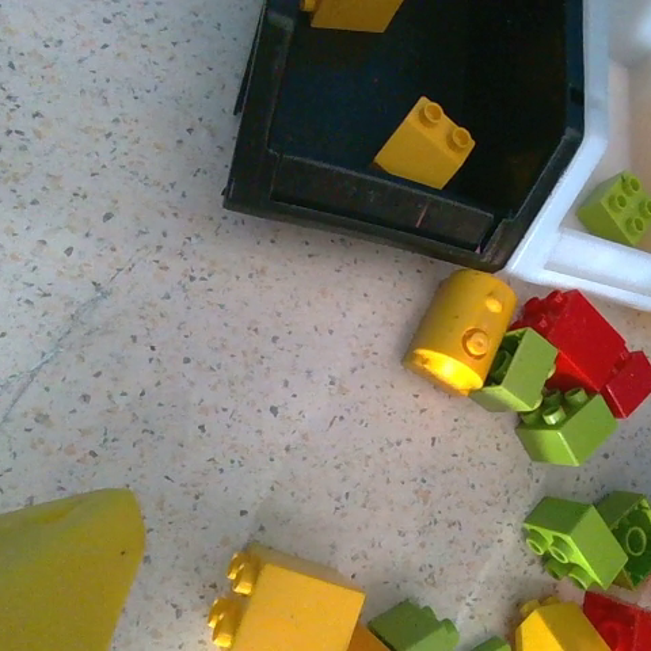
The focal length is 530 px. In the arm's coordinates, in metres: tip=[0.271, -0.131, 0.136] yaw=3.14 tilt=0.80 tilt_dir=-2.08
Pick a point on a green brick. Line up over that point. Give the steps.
Green brick: pixel (575, 545)
Going straight down, the gripper lands at: (256, 472)
Gap right in the picture ≈ 0.129 m
Gap up in the picture ≈ -0.032 m
Picture right, in the arm's axes = (cos(yaw), sin(yaw)) = (cos(3.14), sin(3.14)) = (-1.000, 0.002)
Picture up, in the arm's axes = (-sin(yaw), cos(yaw)) = (-0.002, -1.000)
Move = gap right × picture right + gap up × picture up = 0.129 × (-1.000, 0.002) + (-0.032) × (-0.002, -1.000) = (-0.129, 0.032) m
Target = tip + move = (0.271, -0.131) + (-0.129, 0.032) = (0.142, -0.099) m
Length of the move = √((-0.129)² + 0.032²) = 0.133 m
Lined up before the move (within 0.02 m)? 0.133 ≥ 0.02, so no
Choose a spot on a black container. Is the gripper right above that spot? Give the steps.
Black container: pixel (326, 94)
Going straight down, the gripper lands at: (256, 472)
Gap right in the picture ≈ 0.021 m
Gap up in the picture ≈ 0.167 m
Picture right, in the arm's axes = (cos(yaw), sin(yaw)) = (cos(3.14), sin(3.14)) = (-1.000, 0.002)
Picture up, in the arm's axes = (-sin(yaw), cos(yaw)) = (-0.002, -1.000)
Move = gap right × picture right + gap up × picture up = 0.021 × (-1.000, 0.002) + 0.167 × (-0.002, -1.000) = (-0.021, -0.167) m
Target = tip + move = (0.271, -0.131) + (-0.021, -0.167) = (0.250, -0.298) m
Length of the move = √((-0.021)² + (-0.167)²) = 0.168 m
Lined up (within 0.02 m)? 0.168 ≥ 0.02, so no
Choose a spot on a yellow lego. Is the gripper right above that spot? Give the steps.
Yellow lego: pixel (425, 152)
Going straight down, the gripper lands at: (256, 472)
Gap right in the picture ≈ 0.059 m
Gap up in the picture ≈ 0.134 m
Picture right, in the arm's axes = (cos(yaw), sin(yaw)) = (cos(3.14), sin(3.14)) = (-1.000, 0.002)
Picture up, in the arm's axes = (-sin(yaw), cos(yaw)) = (-0.002, -1.000)
Move = gap right × picture right + gap up × picture up = 0.059 × (-1.000, 0.002) + 0.134 × (-0.002, -1.000) = (-0.059, -0.134) m
Target = tip + move = (0.271, -0.131) + (-0.059, -0.134) = (0.212, -0.265) m
Length of the move = √((-0.059)² + (-0.134)²) = 0.146 m
Lined up (within 0.02 m)? 0.146 ≥ 0.02, so no
